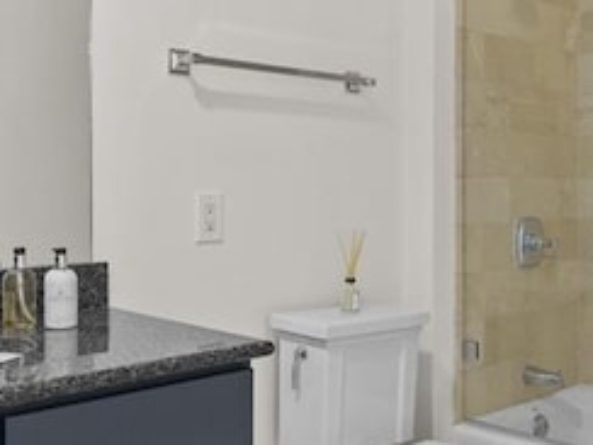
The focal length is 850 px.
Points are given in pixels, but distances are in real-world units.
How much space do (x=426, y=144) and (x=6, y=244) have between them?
132 centimetres

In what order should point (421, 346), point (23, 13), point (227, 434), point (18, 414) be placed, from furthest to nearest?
point (421, 346), point (23, 13), point (227, 434), point (18, 414)

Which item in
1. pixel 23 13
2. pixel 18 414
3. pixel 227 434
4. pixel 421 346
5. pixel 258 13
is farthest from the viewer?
pixel 421 346

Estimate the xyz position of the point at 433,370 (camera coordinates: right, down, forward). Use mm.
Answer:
(414, 443, 2592)

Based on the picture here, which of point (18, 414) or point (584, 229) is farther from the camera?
point (584, 229)

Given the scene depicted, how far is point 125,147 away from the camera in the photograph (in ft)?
6.33

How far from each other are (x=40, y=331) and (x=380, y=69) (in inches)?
53.6

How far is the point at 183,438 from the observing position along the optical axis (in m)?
1.30

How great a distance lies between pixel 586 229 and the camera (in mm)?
2877

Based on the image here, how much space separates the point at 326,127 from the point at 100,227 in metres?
0.76

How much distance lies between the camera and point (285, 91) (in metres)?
2.26

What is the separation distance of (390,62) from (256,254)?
0.77 meters

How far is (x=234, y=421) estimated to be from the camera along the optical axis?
4.50 feet

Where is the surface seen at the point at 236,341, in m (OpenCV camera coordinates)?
(-0.10, 0.19, 1.39)

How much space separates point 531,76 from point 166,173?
1384mm

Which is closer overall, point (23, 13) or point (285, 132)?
point (23, 13)

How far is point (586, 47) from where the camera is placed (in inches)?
113

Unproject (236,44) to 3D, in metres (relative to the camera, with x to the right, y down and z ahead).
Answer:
(-0.15, -0.46, 2.15)

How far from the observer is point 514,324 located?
274 centimetres

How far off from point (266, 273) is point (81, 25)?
0.79 meters

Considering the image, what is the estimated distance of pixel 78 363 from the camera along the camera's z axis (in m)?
1.25

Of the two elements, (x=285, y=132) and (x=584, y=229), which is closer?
(x=285, y=132)

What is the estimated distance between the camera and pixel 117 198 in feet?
6.30
